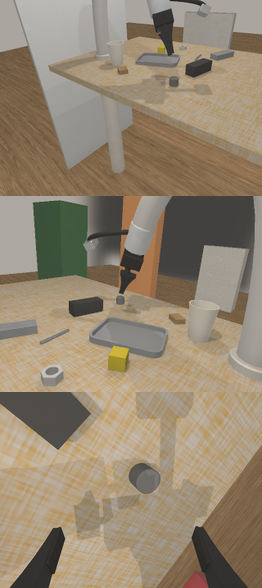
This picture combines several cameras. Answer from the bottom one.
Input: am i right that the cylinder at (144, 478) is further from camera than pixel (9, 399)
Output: Yes.
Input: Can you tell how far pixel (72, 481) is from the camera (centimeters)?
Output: Its depth is about 20.4 cm.
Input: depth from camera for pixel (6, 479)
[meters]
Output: Depth: 0.180 m.
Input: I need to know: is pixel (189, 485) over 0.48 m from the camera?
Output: No.
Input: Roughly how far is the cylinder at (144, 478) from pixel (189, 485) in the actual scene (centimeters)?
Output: Somewhere around 9.3 cm.
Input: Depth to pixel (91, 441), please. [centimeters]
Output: Maybe 19.5 cm.
